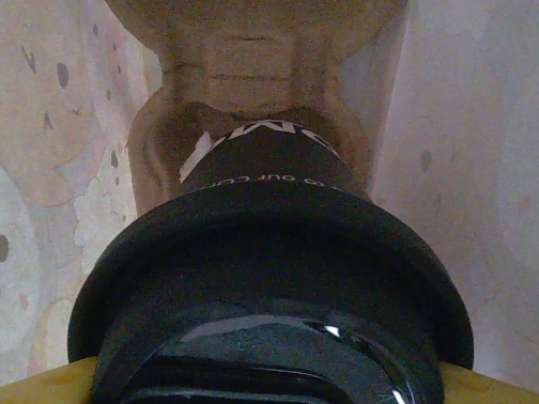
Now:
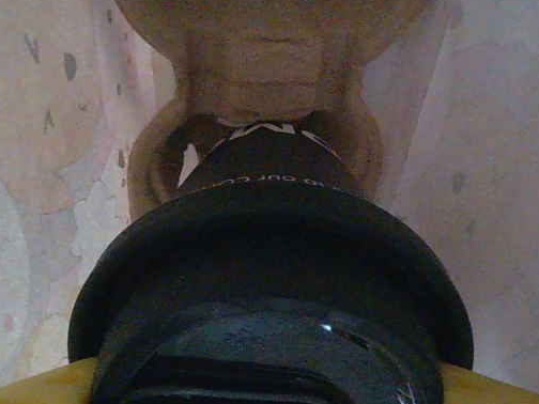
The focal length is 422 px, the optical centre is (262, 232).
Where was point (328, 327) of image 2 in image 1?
moved
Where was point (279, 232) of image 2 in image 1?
moved
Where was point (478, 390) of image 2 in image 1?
on the gripper
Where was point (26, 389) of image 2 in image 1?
on the gripper
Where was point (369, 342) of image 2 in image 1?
on the gripper
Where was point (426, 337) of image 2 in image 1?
on the gripper
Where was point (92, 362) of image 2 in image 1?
on the gripper
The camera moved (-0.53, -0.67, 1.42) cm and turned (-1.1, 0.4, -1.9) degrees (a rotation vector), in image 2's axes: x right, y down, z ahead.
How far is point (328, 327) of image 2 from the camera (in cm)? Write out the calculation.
In image 1: it moved, so can't triangulate
Depth by eye ≈ 6.5 cm
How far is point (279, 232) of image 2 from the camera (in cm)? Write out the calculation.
In image 1: it moved, so can't triangulate
Depth by eye ≈ 7.6 cm
